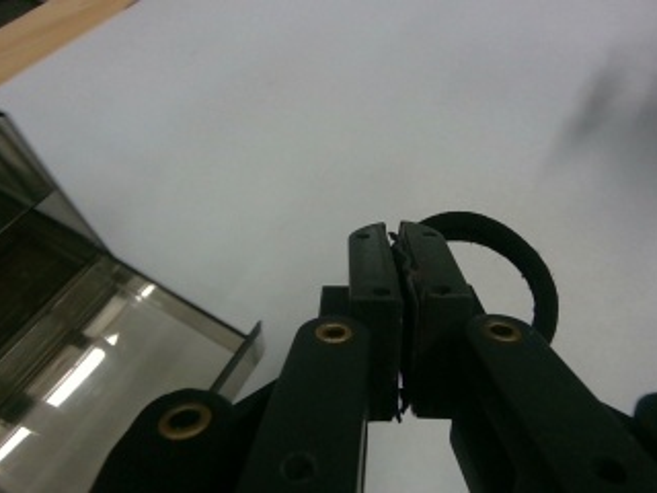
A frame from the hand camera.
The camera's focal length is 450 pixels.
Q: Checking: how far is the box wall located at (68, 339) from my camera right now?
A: roughly 19.2 cm
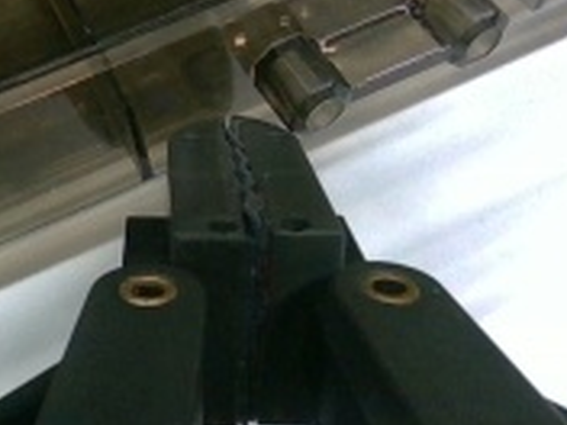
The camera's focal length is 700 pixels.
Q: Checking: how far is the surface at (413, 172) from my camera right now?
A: roughly 15.3 cm
